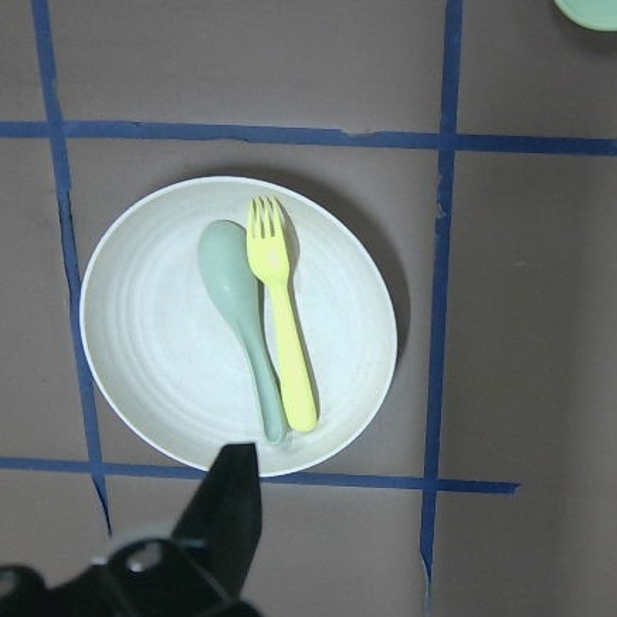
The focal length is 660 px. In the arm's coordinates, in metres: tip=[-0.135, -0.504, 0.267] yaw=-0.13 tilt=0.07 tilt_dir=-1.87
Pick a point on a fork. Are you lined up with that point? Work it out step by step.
Fork: pixel (265, 246)
Going straight down, the gripper lands at: (441, 237)
Gap right in the picture ~ -0.107 m
Gap up in the picture ~ 0.000 m
Picture right, in the arm's axes = (cos(yaw), sin(yaw)) = (cos(-0.13), sin(-0.13)) = (0.992, -0.130)
Picture up, in the arm's axes = (-sin(yaw), cos(yaw)) = (0.130, 0.992)
Move = gap right * picture right + gap up * picture up = -0.107 * (0.992, -0.130) + 0.000 * (0.130, 0.992) = (-0.106, 0.014) m
Target = tip + move = (-0.135, -0.504) + (-0.106, 0.014) = (-0.241, -0.490) m
Length of the move = sqrt((-0.106)**2 + 0.014**2) = 0.107 m
Lined up (within 0.02 m)? 0.107 >= 0.02, so no
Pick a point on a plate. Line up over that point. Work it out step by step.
Plate: pixel (168, 366)
Going straight down, the gripper lands at: (441, 237)
Gap right in the picture ~ -0.183 m
Gap up in the picture ~ -0.084 m
Picture right, in the arm's axes = (cos(yaw), sin(yaw)) = (cos(-0.13), sin(-0.13)) = (0.992, -0.130)
Picture up, in the arm's axes = (-sin(yaw), cos(yaw)) = (0.130, 0.992)
Move = gap right * picture right + gap up * picture up = -0.183 * (0.992, -0.130) + (-0.084) * (0.130, 0.992) = (-0.192, -0.060) m
Target = tip + move = (-0.135, -0.504) + (-0.192, -0.060) = (-0.327, -0.564) m
Length of the move = sqrt((-0.192)**2 + (-0.060)**2) = 0.201 m
Already lined up (within 0.02 m)? 0.201 >= 0.02, so no
